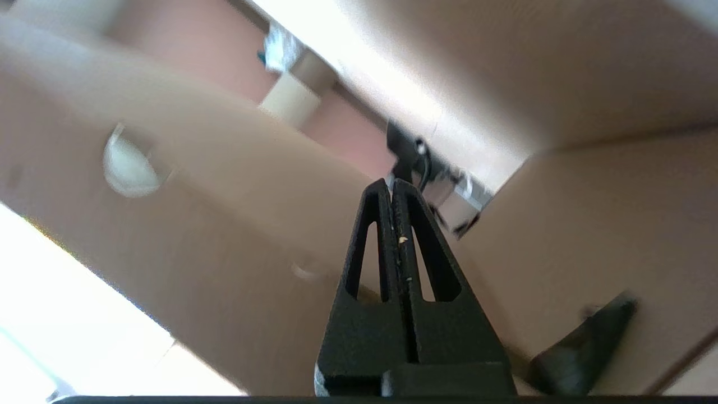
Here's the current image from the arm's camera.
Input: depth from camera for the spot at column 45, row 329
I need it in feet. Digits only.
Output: 5.6
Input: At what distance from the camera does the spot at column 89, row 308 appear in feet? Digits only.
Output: 5.6
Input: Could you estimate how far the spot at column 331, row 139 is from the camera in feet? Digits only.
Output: 4.8
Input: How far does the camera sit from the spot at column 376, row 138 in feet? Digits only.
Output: 4.7
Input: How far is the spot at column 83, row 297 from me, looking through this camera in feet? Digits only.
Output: 5.6
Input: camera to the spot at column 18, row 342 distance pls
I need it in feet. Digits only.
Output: 5.6
